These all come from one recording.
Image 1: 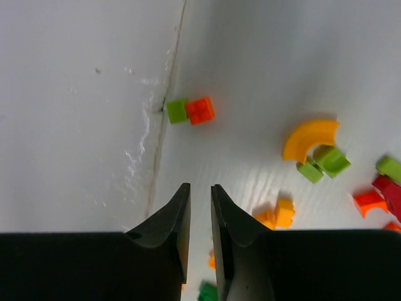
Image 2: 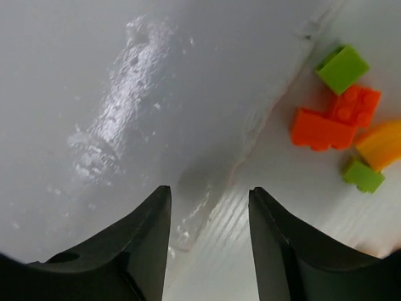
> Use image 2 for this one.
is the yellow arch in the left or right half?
right
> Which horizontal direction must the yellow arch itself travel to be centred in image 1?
left
